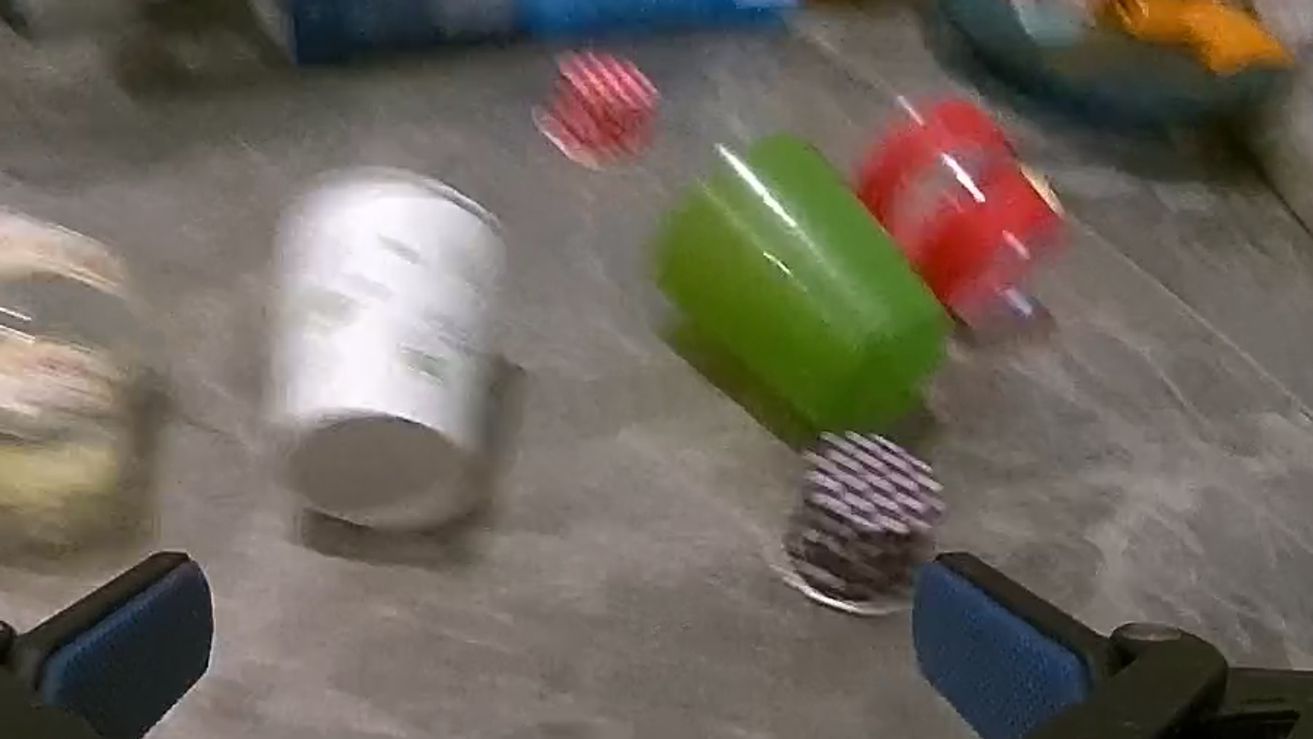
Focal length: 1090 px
Suppose a detector swapped the horizontal pixel positions of the green cup at column 781, row 276 and the white paper cup at column 385, row 263, with x growing rightward. Would the x-value it gives the green cup at column 781, row 276 be too large or too small?
Answer:
Too small.
Starting at the white paper cup at column 385, row 263 in the picture, which horizontal direction leads away from the green cup at column 781, row 276, left or right?
Answer:
Left.
